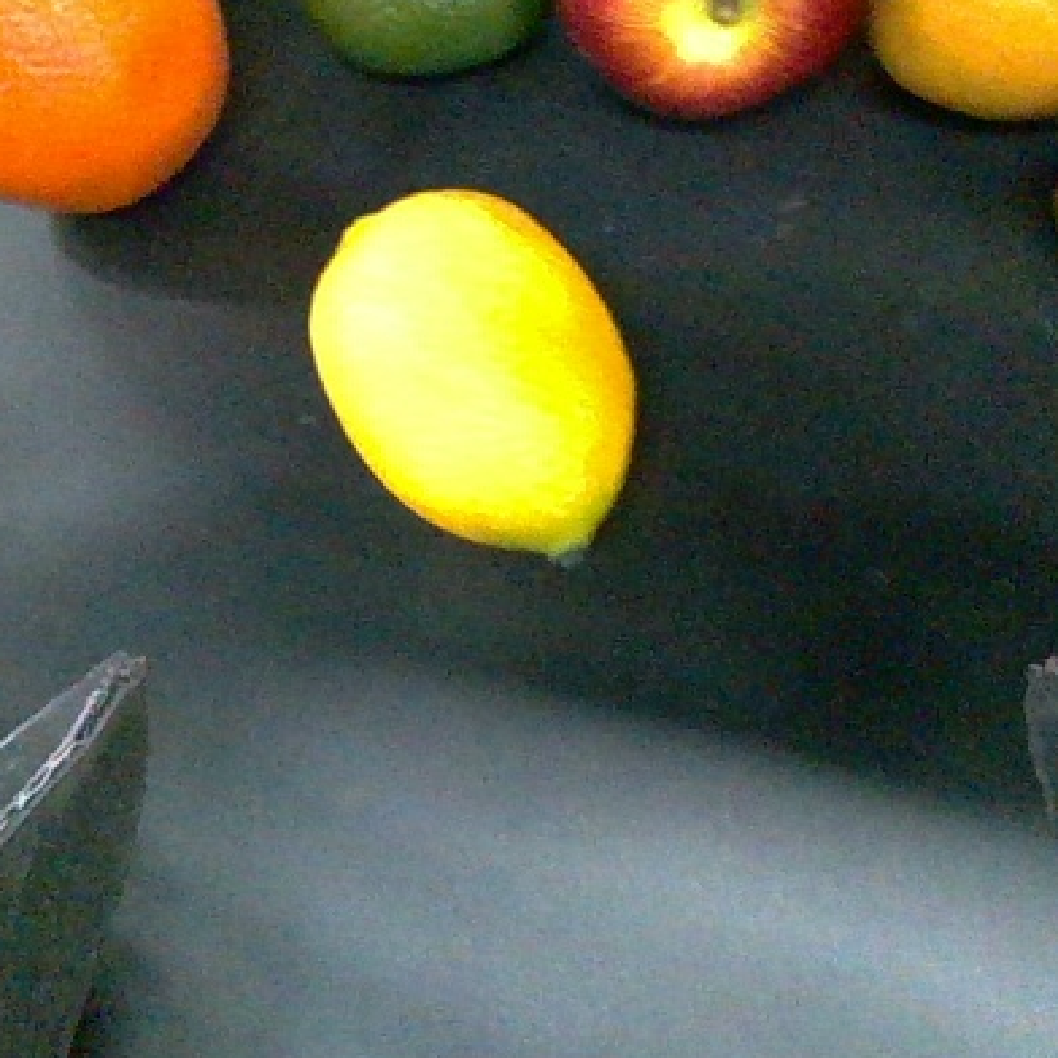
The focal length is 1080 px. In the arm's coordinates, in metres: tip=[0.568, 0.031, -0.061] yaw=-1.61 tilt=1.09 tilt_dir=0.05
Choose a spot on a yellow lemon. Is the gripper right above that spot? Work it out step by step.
Yellow lemon: pixel (473, 363)
Going straight down, the gripper lands at: (640, 932)
Error right in the picture ≈ -0.026 m
Error up in the picture ≈ 0.100 m
Picture right, in the arm's axes = (cos(yaw), sin(yaw)) = (cos(-1.61), sin(-1.61)) = (-0.039, -0.999)
Picture up, in the arm's axes = (-sin(yaw), cos(yaw)) = (0.999, -0.039)
Move = error right * picture right + error up * picture up = -0.026 * (-0.039, -0.999) + 0.100 * (0.999, -0.039) = (0.101, 0.022) m
New position = tip + move = (0.568, 0.031) + (0.101, 0.022) = (0.669, 0.053) m
Distance to move = sqrt(0.101^2 + 0.022^2) = 0.103 m
Lined up (within 0.02 m)? 0.103 >= 0.02, so no
